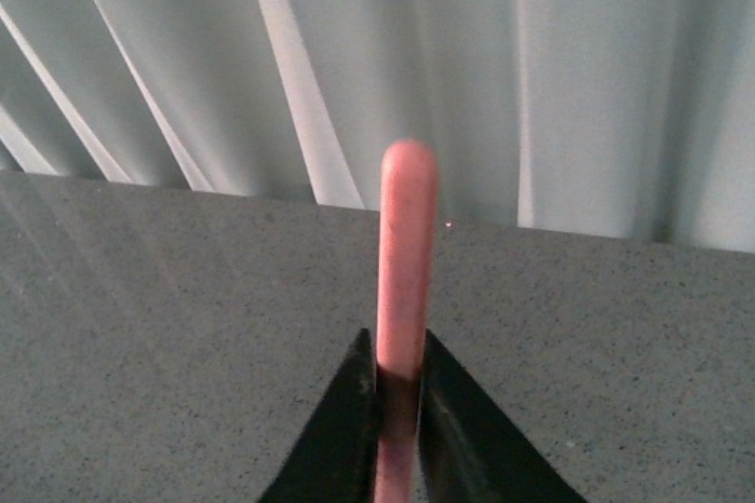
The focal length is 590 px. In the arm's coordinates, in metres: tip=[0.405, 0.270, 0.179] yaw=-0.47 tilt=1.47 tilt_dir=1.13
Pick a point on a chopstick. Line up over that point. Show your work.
Chopstick: at (403, 247)
Going straight down, the gripper lands: below the image
Gap right in the image ≈ 0.008 m
Gap up in the image ≈ -0.005 m, ignoring height (the point only appears above the landing spot because of the viewpoint)
Image right, in the arm's axes = (cos(yaw), sin(yaw)) = (cos(-0.47), sin(-0.47)) = (0.892, -0.453)
Image up, in the arm's axes = (-sin(yaw), cos(yaw)) = (0.453, 0.892)
Move = gap right * image right + gap up * image up = 0.008 * (0.892, -0.453) + (-0.005) * (0.453, 0.892) = (0.005, -0.008) m
New position = tip + move = (0.405, 0.270) + (0.005, -0.008) = (0.410, 0.262) m
Distance to move = sqrt(0.005^2 + (-0.008)^2) = 0.009 m
Lined up to begin with (within 0.02 m)? 0.009 < 0.02, so yes
